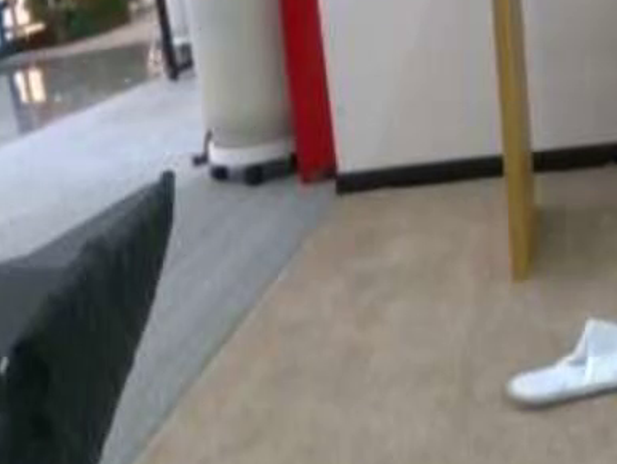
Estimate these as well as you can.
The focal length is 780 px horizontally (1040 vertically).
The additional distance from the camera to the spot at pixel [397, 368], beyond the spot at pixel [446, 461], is 0.25 m.
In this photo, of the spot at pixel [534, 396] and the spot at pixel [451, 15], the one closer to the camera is the spot at pixel [534, 396].
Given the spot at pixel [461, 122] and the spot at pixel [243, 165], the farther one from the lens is the spot at pixel [243, 165].
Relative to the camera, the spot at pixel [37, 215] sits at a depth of 2.71 m.
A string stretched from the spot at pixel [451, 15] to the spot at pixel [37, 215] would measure 1.48 m.
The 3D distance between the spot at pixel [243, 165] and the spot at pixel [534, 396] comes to 1.52 m.
